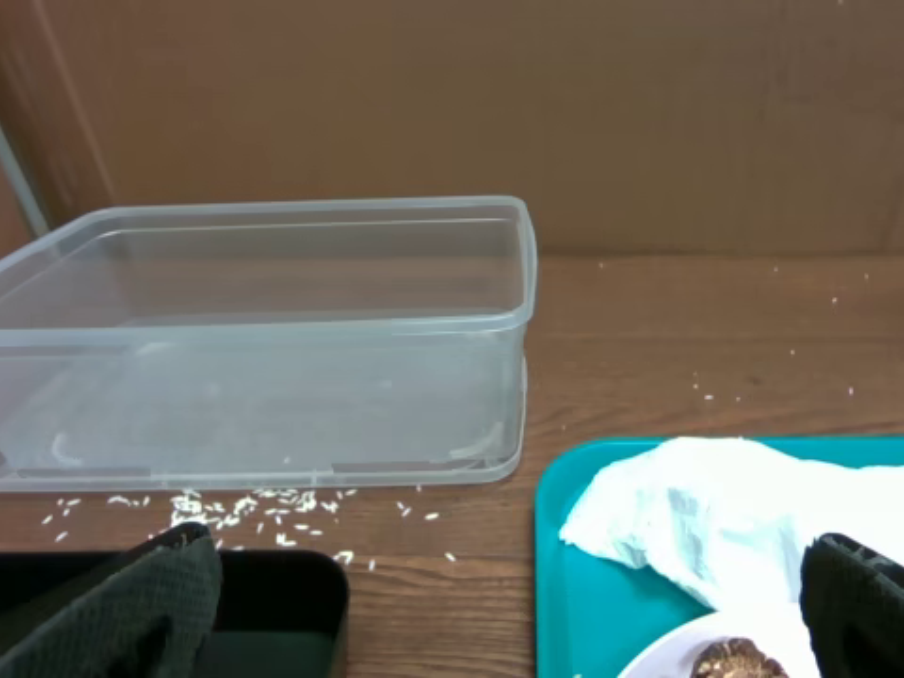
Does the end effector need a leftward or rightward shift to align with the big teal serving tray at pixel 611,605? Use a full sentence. Relative to my fingers, the big teal serving tray at pixel 611,605 is on my right.
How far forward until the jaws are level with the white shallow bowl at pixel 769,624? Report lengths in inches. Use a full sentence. Along the tool axis, the white shallow bowl at pixel 769,624 sits beyond the tool tip by 3.8 in.
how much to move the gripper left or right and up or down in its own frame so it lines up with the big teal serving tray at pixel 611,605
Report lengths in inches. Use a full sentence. To center the big teal serving tray at pixel 611,605 on the tool axis, the gripper moves 1.7 in to the right and 5.9 in down.
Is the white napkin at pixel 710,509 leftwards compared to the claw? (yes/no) No
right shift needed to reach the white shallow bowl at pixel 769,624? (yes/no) Yes
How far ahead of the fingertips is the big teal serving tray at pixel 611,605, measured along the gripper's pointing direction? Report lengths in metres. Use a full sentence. Along the tool axis, the big teal serving tray at pixel 611,605 sits beyond the tool tip by 0.119 m.
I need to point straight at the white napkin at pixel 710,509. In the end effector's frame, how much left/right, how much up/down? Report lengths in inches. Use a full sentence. In the end effector's frame, pointing the fingers straight at the white napkin at pixel 710,509 calls for a shift of 3.3 in to the right and 4.3 in down.
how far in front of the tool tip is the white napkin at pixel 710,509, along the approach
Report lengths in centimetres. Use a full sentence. Depth-wise, along the approach, the white napkin at pixel 710,509 lies in front of the fingers by 13.4 cm.
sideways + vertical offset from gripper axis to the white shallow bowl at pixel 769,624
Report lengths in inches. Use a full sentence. In the gripper frame, pointing the fingers straight at the white shallow bowl at pixel 769,624 calls for a shift of 4.0 in to the right and 5.3 in down.
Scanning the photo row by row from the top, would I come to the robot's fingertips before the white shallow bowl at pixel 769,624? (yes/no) Yes.
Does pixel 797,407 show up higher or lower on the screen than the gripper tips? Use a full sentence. In the picture, pixel 797,407 appears higher than the gripper tips.
